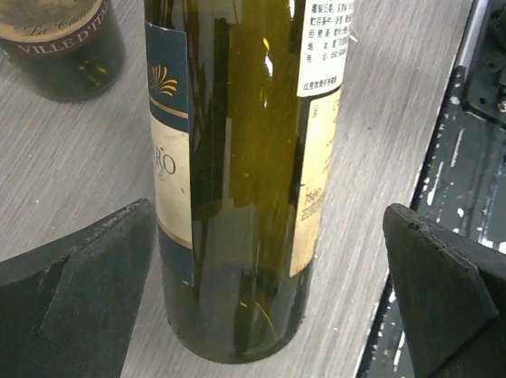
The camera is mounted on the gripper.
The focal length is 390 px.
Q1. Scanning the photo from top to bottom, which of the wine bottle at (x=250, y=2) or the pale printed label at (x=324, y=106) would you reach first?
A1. The wine bottle.

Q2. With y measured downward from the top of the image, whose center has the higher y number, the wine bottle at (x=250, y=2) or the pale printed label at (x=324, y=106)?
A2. The pale printed label.

